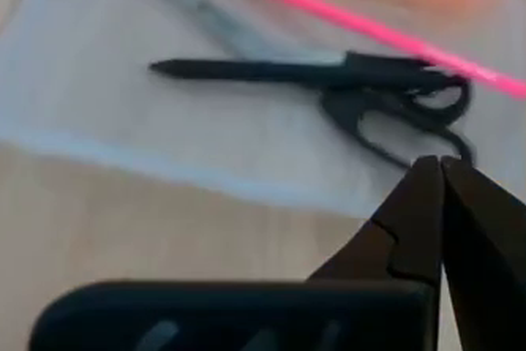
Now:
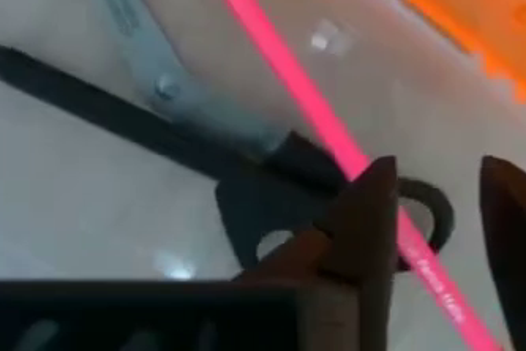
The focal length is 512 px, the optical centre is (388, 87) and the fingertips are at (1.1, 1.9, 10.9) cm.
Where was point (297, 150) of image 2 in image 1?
[356, 58]
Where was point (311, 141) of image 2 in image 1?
[364, 52]
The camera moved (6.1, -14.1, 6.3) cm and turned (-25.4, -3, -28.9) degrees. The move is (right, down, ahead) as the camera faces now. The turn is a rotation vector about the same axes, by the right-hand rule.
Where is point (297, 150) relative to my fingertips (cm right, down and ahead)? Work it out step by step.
Same point in image 1: (356, 58)
Lens distortion: small
Without the rotation = (356, 58) rotated by (25.4, 3, 28.9) degrees = (462, -189)
Parallax in y = -189 - 150 = -339 px
Pixels from centre = -189 - 87 = -276 px
Depth = (focal length * move down - pixels from centre * move ahead) / parallax = (512 * (-14.1) - (-276) * 6.3) / (-339) = (-7219.2 - (-1738.8)) / (-339) = -5480.4 / (-339) = 16.2 cm
Right of the camera = (x - centre x) * depth / focal length = (297 - 388) * 16.2 / 512 = -2.9 cm
Down from the camera = (y - centre y) * depth / focal length = (150 - 87) * 16.2 / 512 = 2.0 cm
From the fingertips = (right, down, depth) - fingertips = (-2.9, 2.0, 16.2) - (1.1, 1.9, 10.9) = (-4.0, 0.1, 5.3) cm
If I closed now, would that point be between the fingertips? no
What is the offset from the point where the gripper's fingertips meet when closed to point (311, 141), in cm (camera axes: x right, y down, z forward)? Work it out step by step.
Same point in image 1: (364, 52)
Lens distortion: small
Without the rotation = (364, 52) rotated by (25.4, 3, 28.9) degrees = (474, -191)
Parallax in y = -191 - 141 = -332 px
Pixels from centre = -191 - 87 = -278 px
Depth = (focal length * move down - pixels from centre * move ahead) / parallax = (512 * (-14.1) - (-278) * 6.3) / (-332) = (-7219.2 - (-1751.4)) / (-332) = -5467.8 / (-332) = 16.5 cm
Right of the camera = (x - centre x) * depth / focal length = (311 - 388) * 16.5 / 512 = -2.5 cm
Down from the camera = (y - centre y) * depth / focal length = (141 - 87) * 16.5 / 512 = 1.7 cm
From the fingertips = (right, down, depth) - fingertips = (-2.5, 1.7, 16.5) - (1.1, 1.9, 10.9) = (-3.6, -0.2, 5.6) cm
If I closed now, would that point be between the fingertips? no
